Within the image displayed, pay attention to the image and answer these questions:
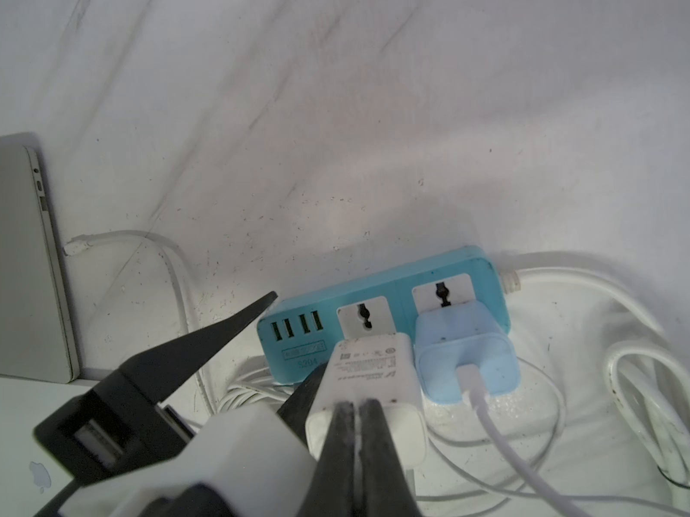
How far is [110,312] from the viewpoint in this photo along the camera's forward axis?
0.284 metres

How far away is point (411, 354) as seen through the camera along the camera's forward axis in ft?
0.454

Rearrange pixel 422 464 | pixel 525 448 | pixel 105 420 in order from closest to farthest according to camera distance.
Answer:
1. pixel 105 420
2. pixel 525 448
3. pixel 422 464

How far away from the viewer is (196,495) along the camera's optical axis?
0.070 metres

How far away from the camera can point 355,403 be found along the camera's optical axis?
0.355 ft

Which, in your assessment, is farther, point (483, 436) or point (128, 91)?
point (128, 91)

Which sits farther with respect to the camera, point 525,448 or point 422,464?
point 422,464

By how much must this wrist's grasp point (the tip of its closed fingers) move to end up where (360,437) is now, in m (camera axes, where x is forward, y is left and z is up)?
(-0.017, 0.000, 0.004)

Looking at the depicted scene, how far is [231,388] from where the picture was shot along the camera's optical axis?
0.256 meters

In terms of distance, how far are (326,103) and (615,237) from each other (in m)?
0.194

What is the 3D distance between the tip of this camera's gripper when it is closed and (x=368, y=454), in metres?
0.025

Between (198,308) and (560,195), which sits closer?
(560,195)

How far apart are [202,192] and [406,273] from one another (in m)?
0.172

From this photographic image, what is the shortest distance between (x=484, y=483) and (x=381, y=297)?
158mm

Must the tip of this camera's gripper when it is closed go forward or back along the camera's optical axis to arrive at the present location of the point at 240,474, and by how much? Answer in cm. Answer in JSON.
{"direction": "back", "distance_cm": 2.1}

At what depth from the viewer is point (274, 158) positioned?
213mm

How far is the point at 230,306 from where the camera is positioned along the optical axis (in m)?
0.245

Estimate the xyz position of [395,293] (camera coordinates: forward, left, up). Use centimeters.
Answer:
(17.2, -3.0, -1.9)

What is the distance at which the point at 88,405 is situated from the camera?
0.125m

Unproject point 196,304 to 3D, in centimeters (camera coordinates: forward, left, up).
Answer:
(25.4, 12.6, -3.7)

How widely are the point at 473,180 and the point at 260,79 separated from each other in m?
0.161

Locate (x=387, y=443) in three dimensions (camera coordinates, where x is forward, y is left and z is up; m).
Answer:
(0.075, -0.011, -0.044)

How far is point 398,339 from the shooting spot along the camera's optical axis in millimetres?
148

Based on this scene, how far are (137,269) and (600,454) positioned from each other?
376 millimetres

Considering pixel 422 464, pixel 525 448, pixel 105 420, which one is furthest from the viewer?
pixel 422 464

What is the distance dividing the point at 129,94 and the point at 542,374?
0.363m

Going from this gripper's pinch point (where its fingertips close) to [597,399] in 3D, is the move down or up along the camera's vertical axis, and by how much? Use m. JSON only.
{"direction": "down", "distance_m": 0.035}
